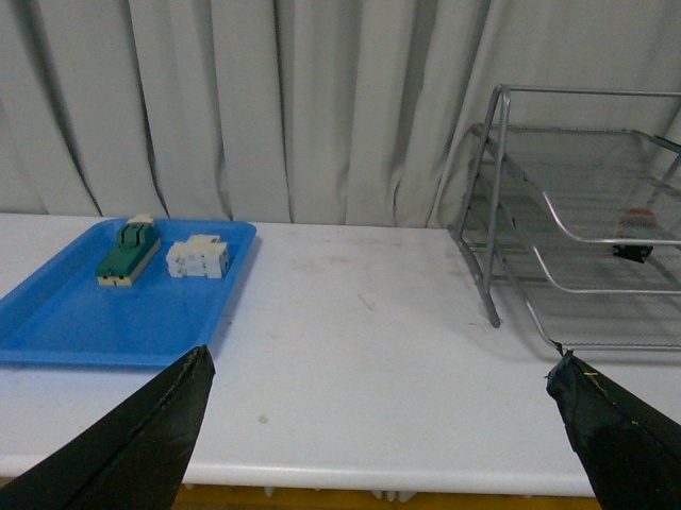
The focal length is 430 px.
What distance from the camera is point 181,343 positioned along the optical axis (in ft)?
1.603

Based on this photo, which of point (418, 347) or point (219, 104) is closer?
point (418, 347)

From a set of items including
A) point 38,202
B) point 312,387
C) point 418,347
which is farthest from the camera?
point 38,202

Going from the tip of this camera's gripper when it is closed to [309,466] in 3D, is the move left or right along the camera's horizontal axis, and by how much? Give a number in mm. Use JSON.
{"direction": "left", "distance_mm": 35}

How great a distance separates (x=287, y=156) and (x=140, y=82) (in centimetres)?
24.3

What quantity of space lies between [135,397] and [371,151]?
0.632 meters

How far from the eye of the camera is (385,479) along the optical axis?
35.8 centimetres

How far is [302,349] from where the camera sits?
1.602ft

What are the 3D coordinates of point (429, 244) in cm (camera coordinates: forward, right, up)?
(71.3, 15.0, 2.8)

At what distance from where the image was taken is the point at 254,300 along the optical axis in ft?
1.857

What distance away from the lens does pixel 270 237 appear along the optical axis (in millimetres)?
716

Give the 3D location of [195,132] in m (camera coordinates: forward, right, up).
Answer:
(0.663, -0.227, 0.203)

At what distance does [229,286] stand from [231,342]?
0.086 meters

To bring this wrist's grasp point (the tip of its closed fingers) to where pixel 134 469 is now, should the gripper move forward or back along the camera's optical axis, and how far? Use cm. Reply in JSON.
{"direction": "back", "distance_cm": 3.2}

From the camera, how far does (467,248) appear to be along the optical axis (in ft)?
2.176

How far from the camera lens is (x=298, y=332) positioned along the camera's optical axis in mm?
514

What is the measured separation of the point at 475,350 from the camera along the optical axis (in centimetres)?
49.5

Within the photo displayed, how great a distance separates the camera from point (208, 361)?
0.099m

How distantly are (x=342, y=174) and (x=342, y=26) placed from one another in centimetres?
22.0

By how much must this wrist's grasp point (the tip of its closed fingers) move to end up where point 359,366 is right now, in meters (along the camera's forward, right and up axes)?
(0.366, 0.012, -0.094)

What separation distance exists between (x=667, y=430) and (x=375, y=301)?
0.499 meters

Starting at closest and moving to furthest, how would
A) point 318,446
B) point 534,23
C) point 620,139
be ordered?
1. point 318,446
2. point 534,23
3. point 620,139

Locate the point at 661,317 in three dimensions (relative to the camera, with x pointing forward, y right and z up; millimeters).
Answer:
(557, 426, -74)

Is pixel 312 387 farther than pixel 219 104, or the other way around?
pixel 219 104

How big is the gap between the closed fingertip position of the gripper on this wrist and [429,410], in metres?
0.350

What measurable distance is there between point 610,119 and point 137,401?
0.752 meters

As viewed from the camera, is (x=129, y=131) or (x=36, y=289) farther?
(x=129, y=131)
